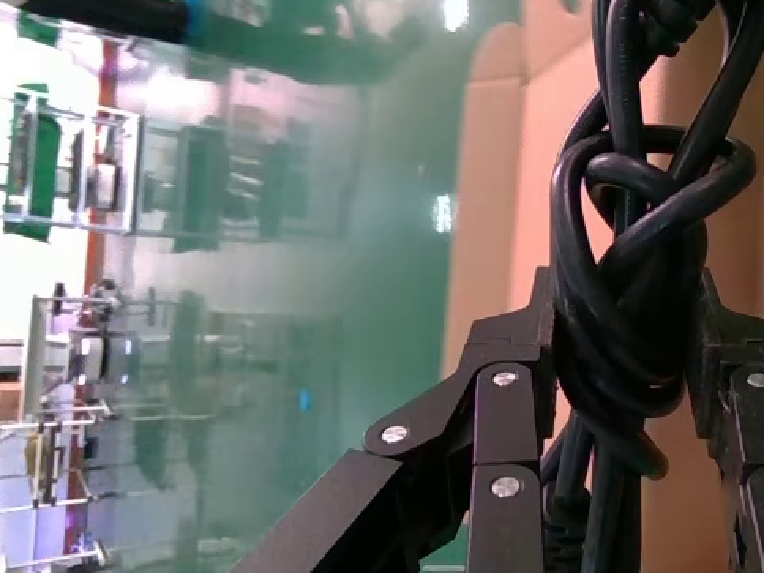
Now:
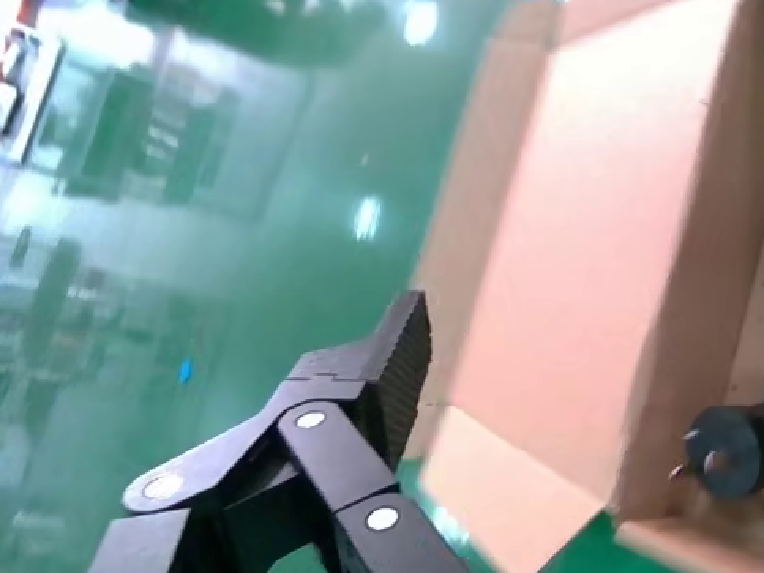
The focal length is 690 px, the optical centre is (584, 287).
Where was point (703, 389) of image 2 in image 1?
hidden
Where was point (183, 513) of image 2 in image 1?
on the gripper
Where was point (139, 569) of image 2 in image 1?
on the gripper
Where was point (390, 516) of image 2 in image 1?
on the gripper
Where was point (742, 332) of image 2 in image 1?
hidden
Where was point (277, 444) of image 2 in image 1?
on the gripper
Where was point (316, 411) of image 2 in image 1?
on the gripper
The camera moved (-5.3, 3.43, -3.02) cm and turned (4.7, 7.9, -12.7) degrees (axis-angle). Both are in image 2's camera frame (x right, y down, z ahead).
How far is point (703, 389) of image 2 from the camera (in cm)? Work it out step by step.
In image 1: hidden, so can't triangulate
Estimated depth: about 30.5 cm
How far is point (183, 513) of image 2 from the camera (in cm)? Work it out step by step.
In image 1: it moves with the camera, so can't triangulate
Estimated depth: about 9.0 cm
